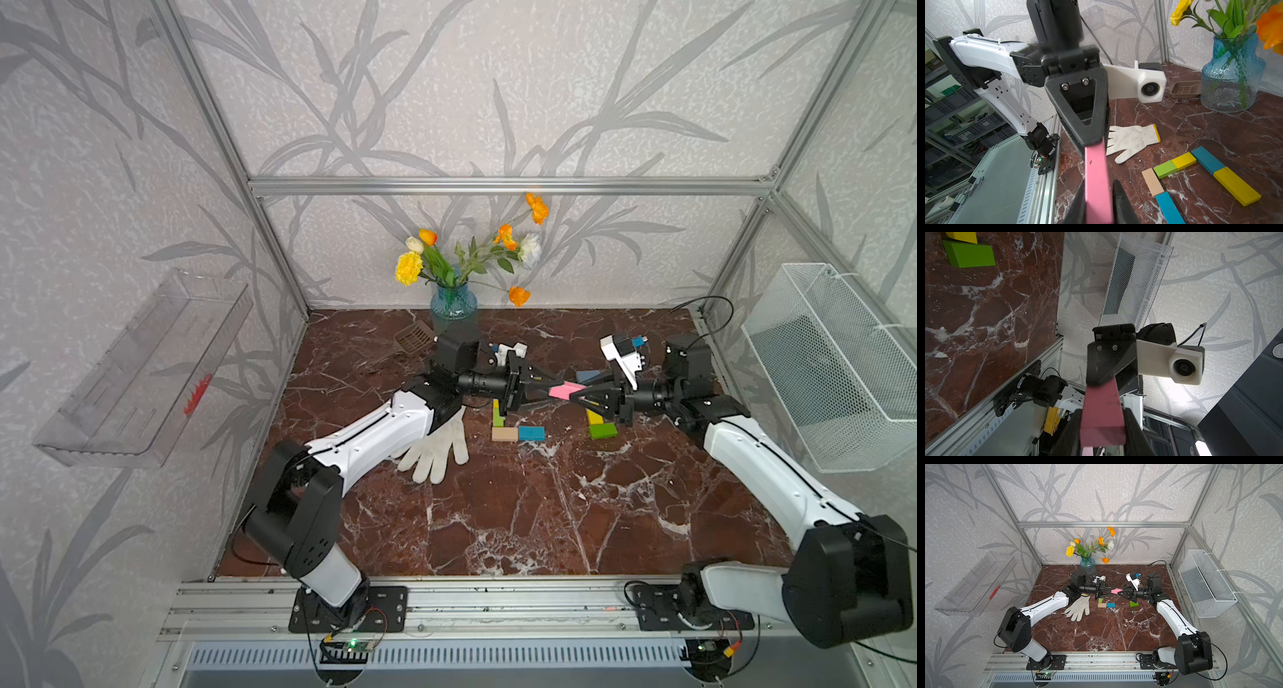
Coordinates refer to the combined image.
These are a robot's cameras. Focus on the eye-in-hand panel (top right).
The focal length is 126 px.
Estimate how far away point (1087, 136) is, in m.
0.094
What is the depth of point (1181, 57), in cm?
67.4
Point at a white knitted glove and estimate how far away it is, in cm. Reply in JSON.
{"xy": [1134, 139], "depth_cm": 42.9}
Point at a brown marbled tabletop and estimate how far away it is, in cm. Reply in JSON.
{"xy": [1215, 126], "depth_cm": 35.9}
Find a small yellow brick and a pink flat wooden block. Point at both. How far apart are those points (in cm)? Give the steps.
Small yellow brick: pixel (1184, 161), depth ≈ 31.6 cm
Pink flat wooden block: pixel (1096, 168), depth ≈ 8.2 cm
Gap in the image plane ≈ 22.8 cm
Depth gap = 31.6 - 8.2 = 23.4 cm
Straight-line distance = √(gap in the image plane² + depth gap²) = √(22.8² + 23.4²) = 32.7 cm
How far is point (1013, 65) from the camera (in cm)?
23.1
